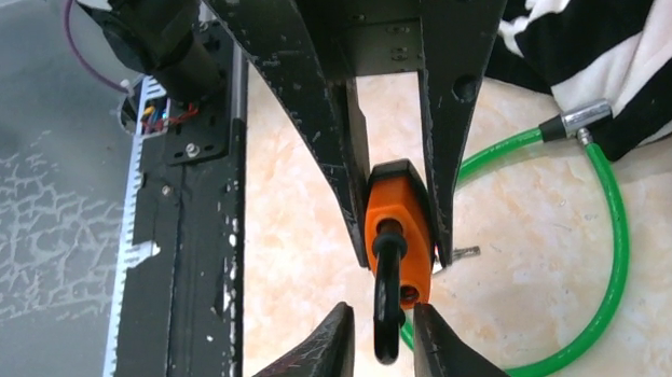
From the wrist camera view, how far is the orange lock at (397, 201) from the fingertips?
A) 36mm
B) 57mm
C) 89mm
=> A
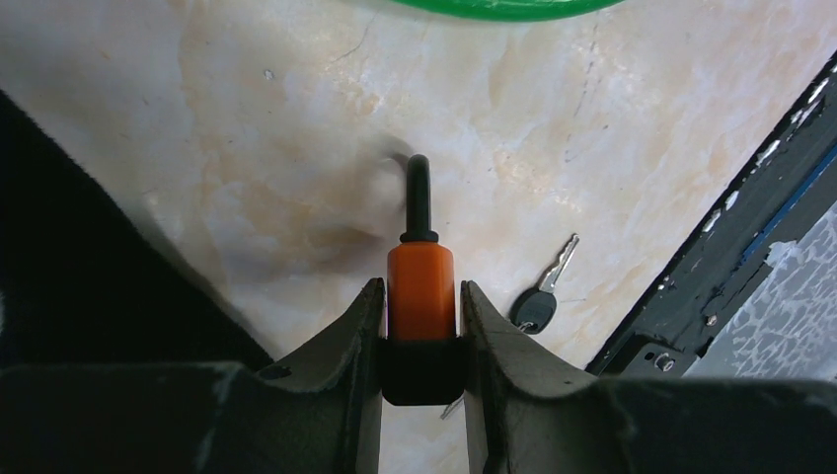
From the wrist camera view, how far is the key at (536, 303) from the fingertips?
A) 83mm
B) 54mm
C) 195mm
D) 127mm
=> A
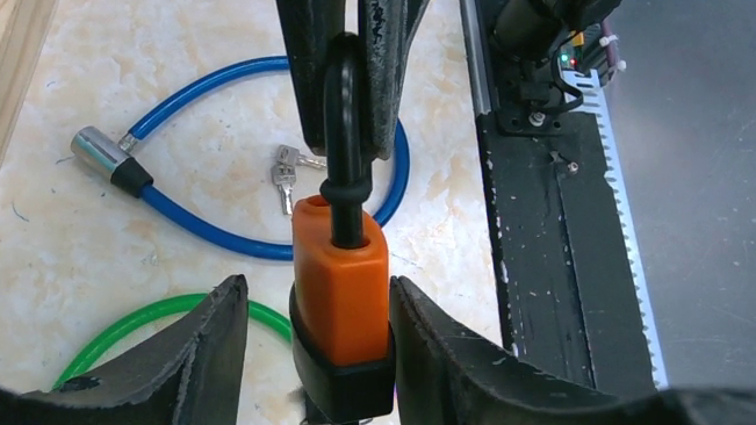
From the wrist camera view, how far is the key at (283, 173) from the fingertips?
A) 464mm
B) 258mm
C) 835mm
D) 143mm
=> B
